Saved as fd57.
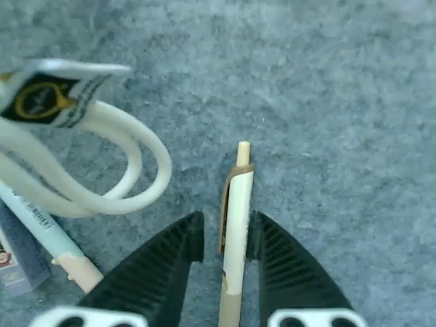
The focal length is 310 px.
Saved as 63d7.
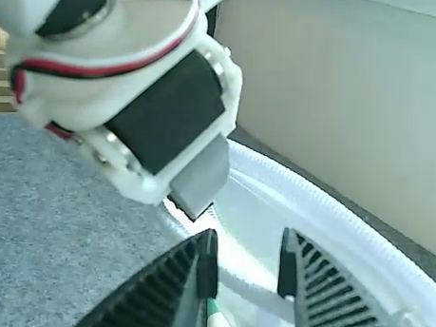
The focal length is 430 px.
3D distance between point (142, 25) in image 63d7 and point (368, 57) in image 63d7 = 44.4 centimeters
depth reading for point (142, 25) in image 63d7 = 11.5 centimeters
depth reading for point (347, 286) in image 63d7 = 10.0 centimeters
